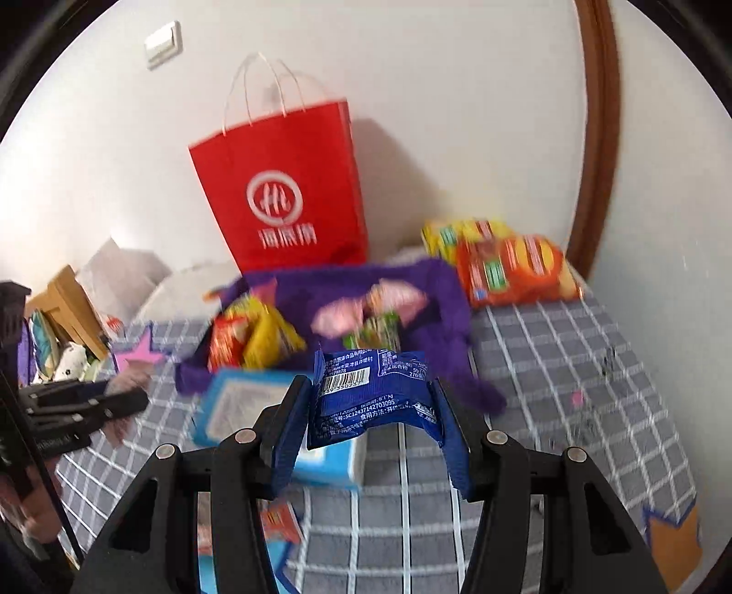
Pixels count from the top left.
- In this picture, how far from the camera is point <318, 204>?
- 37 cm
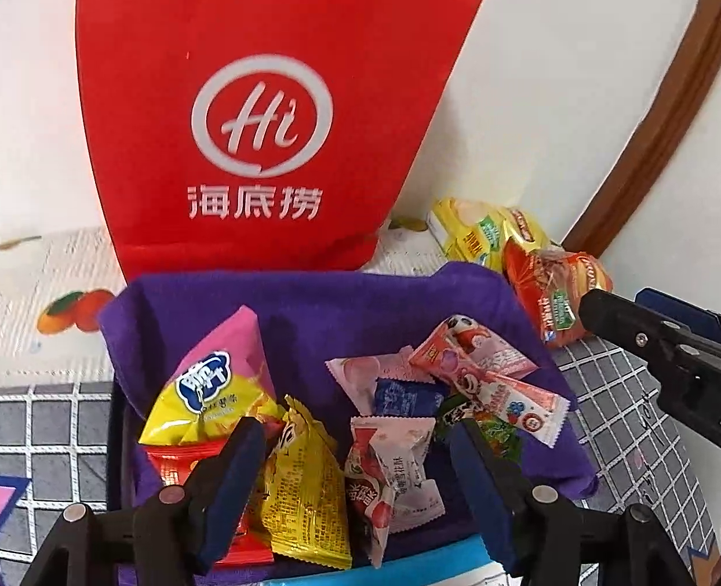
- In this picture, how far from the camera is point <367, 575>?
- 12 cm
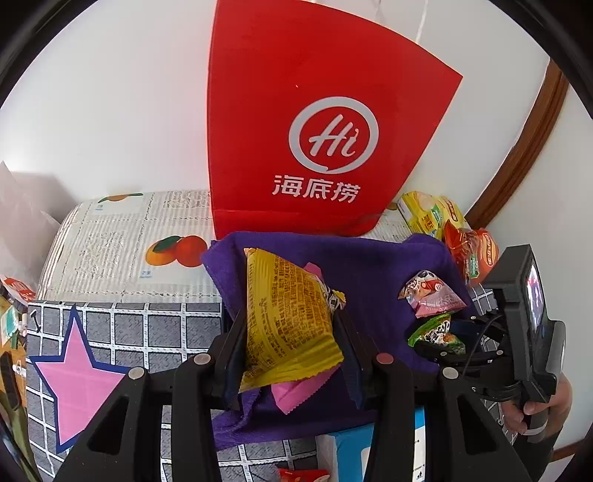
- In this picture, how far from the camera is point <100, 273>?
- 21 cm
